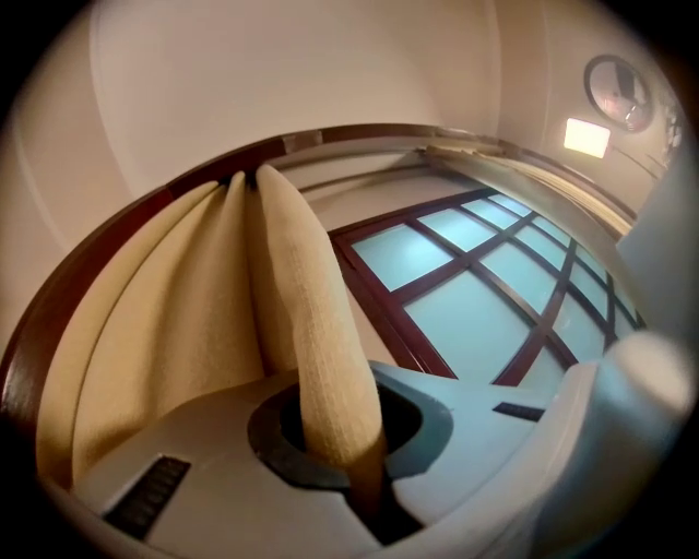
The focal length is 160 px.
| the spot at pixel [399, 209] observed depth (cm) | 60.7 |
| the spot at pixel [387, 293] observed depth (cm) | 35.0 |
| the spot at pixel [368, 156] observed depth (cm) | 75.3 |
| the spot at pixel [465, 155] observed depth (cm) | 59.9 |
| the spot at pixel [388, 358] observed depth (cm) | 25.0 |
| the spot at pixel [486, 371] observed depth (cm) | 21.4 |
